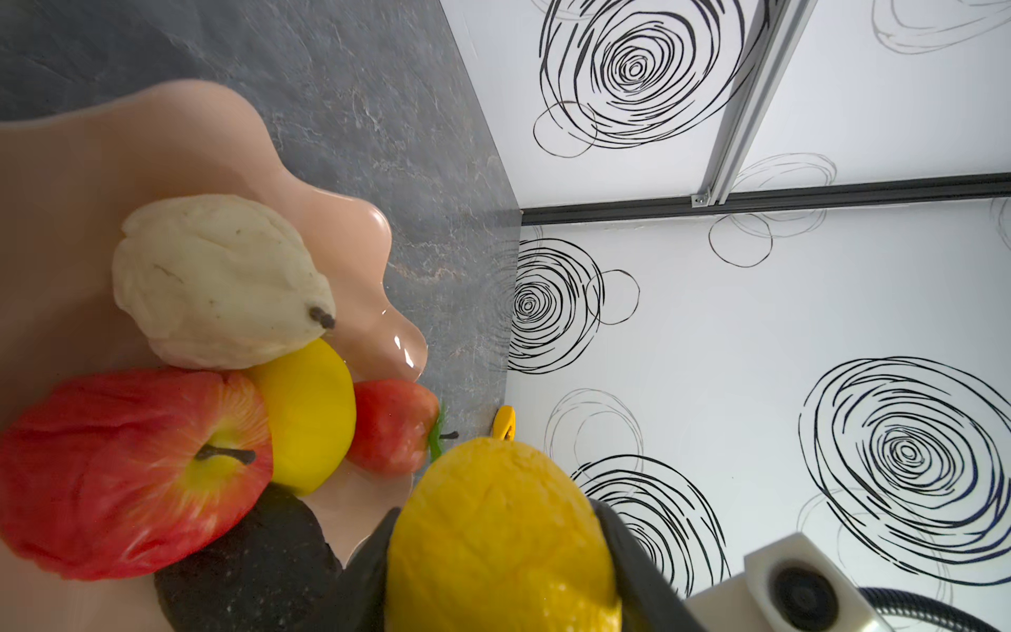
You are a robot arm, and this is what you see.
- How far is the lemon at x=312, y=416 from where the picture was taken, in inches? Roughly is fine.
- 7 in
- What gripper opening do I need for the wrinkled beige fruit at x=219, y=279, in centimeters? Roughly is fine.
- 7 cm
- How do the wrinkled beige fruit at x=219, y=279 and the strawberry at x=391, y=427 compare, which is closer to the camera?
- the wrinkled beige fruit
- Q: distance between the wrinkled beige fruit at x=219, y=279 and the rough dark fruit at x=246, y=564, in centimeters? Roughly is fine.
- 11 cm
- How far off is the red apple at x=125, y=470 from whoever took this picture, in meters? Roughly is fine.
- 0.10 m
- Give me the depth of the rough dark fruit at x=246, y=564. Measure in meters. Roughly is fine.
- 0.14 m
